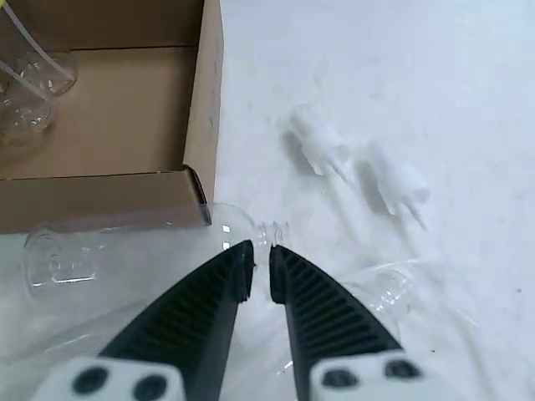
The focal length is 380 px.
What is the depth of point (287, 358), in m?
0.178
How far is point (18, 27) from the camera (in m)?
0.244
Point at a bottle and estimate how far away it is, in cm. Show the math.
Location: (99, 263)
Endpoints: (23, 273), (283, 240)
Apparent size = √((283 − 23)² + (273 − 240)²) = 262 px
Real size ≈ 13.7 cm
Depth = focal length × real size / apparent size = 380 × 13.7 / 262 = 19.9 cm
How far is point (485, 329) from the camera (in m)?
0.188
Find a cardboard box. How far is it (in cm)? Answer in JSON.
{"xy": [130, 144], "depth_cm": 24.2}
